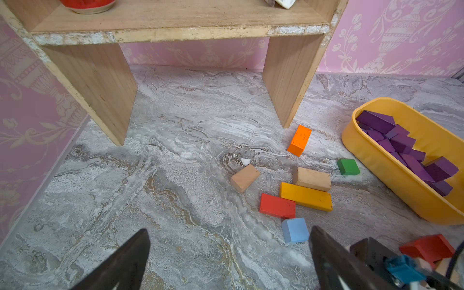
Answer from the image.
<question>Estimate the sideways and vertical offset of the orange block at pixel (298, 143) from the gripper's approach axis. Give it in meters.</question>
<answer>right by 0.14 m, down by 0.07 m</answer>
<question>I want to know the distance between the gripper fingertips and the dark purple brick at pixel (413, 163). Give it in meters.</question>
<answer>0.42 m</answer>
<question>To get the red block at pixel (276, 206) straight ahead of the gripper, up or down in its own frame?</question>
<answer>down</answer>
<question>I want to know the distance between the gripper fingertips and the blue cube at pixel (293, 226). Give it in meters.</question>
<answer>0.20 m</answer>
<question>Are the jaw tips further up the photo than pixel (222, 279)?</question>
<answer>yes</answer>
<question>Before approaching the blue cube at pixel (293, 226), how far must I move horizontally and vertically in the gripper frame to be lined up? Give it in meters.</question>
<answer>right by 0.10 m, down by 0.14 m</answer>
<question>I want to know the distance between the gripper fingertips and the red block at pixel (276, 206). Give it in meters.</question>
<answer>0.21 m</answer>
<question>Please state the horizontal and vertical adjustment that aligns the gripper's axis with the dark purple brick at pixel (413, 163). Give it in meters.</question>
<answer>right by 0.36 m, down by 0.09 m</answer>
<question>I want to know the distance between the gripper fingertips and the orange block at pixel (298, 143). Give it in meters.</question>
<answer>0.29 m</answer>
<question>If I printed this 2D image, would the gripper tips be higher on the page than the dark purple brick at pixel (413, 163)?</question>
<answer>no</answer>
